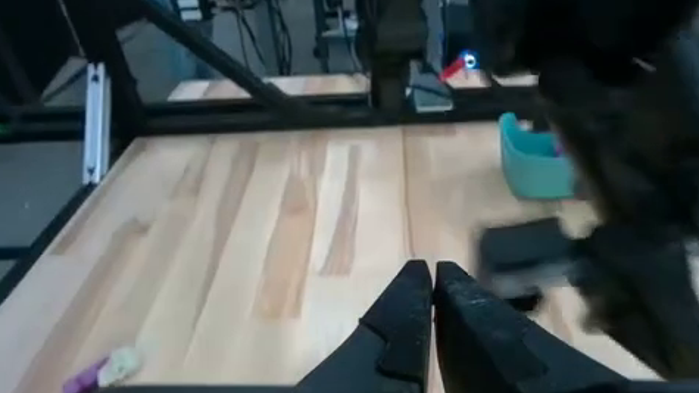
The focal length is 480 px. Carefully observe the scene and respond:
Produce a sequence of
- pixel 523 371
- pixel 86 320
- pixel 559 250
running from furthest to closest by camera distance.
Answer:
1. pixel 86 320
2. pixel 559 250
3. pixel 523 371

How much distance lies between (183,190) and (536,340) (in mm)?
563

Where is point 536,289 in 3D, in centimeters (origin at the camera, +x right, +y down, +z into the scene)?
(7.6, 3.8, 18.9)

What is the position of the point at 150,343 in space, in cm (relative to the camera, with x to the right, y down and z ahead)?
(-16.1, 12.1, 40.4)

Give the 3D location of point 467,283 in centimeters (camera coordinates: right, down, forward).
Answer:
(2.3, 1.7, 9.1)

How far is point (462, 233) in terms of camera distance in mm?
473

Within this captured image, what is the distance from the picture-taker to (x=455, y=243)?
0.462 meters

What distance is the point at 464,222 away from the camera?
0.486 meters

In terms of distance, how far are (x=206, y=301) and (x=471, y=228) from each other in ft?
0.854

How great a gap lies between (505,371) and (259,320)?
372mm

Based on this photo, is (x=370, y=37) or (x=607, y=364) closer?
(x=607, y=364)

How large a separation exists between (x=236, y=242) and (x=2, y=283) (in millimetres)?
217

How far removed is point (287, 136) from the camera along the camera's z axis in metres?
0.672

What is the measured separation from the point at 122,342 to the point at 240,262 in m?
0.118

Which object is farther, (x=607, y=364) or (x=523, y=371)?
(x=607, y=364)

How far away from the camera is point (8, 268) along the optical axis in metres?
0.494

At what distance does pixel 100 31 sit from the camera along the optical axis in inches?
24.30

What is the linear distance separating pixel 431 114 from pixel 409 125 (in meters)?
0.035

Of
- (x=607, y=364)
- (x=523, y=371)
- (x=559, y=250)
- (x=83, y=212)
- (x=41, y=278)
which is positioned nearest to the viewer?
(x=523, y=371)

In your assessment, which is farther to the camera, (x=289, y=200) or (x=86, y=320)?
(x=289, y=200)

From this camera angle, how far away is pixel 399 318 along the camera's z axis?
7.6cm

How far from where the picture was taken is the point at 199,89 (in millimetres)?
843

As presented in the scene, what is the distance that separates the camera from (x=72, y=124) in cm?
71.9
